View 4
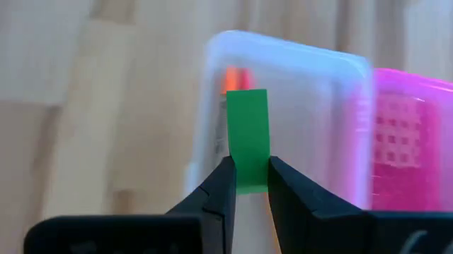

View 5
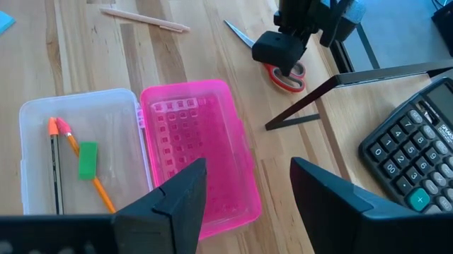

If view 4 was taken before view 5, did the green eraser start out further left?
no
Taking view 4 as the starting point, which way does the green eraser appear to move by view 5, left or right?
left
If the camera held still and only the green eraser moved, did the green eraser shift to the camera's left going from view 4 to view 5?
yes
